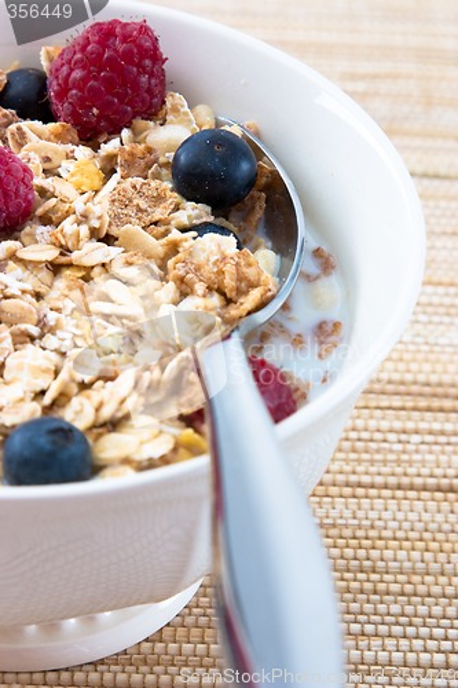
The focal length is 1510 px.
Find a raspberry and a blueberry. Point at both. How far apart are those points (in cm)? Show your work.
Raspberry: at (107, 77), depth ≈ 26.0 cm
Blueberry: at (215, 168), depth ≈ 24.9 cm
Offset in the image plane ≈ 2.5 cm
Depth offset = 26.0 − 24.9 = 1.1 cm
Straight-line distance = √(offset in the image plane² + depth offset²) = √(2.5² + 1.1²) = 2.7 cm
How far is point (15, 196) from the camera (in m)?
0.242
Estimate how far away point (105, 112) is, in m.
0.262
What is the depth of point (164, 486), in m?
0.196
